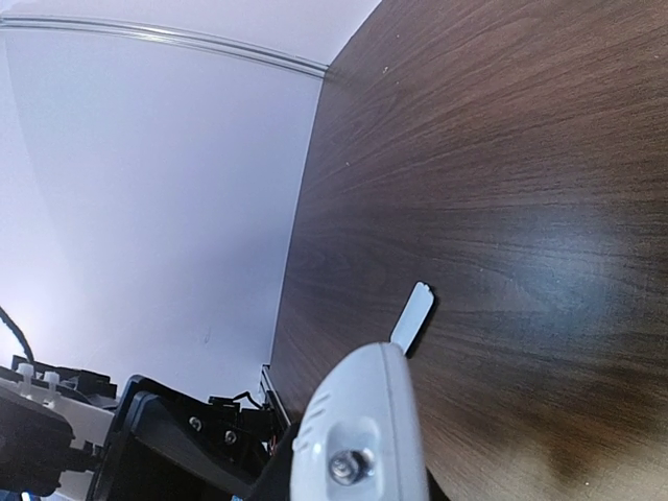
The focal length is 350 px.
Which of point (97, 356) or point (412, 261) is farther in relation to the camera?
point (97, 356)

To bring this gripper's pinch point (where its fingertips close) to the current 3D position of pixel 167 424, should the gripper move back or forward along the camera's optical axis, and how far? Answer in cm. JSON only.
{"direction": "forward", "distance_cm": 2.4}

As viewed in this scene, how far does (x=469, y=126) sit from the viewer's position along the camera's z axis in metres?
0.242

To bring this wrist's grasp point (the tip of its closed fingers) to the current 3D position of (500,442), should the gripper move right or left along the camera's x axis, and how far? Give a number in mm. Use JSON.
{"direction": "right", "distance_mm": 88}

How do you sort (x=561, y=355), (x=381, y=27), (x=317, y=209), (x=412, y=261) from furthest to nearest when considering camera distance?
(x=317, y=209) > (x=381, y=27) > (x=412, y=261) > (x=561, y=355)

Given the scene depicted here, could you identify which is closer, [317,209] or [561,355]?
[561,355]

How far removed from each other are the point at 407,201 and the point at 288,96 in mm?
609

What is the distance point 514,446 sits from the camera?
152 mm

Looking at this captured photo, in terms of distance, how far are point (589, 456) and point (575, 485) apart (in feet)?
0.053

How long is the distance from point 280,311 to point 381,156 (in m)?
0.439

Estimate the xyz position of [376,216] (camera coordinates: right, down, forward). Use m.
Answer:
(0.039, -0.033, 0.371)

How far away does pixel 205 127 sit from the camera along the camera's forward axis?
0.730 meters

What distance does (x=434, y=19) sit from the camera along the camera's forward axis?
31.0 cm

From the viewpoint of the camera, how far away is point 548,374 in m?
0.146

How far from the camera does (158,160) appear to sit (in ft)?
2.283

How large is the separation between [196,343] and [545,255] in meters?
0.737

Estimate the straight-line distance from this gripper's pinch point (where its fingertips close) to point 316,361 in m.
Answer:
0.385

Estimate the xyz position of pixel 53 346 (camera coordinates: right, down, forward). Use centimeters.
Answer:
(-65.6, 22.4, 61.0)

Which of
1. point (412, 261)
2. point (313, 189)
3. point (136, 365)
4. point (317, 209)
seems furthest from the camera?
point (136, 365)

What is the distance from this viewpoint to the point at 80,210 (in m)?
0.636

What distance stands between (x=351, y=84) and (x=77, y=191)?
2.046 feet

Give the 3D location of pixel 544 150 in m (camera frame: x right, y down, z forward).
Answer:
(0.116, -0.055, 0.172)

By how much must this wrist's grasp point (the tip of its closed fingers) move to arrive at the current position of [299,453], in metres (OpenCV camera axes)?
(-0.010, -0.012, -0.027)

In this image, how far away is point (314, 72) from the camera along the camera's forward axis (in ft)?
2.620

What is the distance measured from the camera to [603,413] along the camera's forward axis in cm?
11.2

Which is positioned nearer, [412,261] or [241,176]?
[412,261]
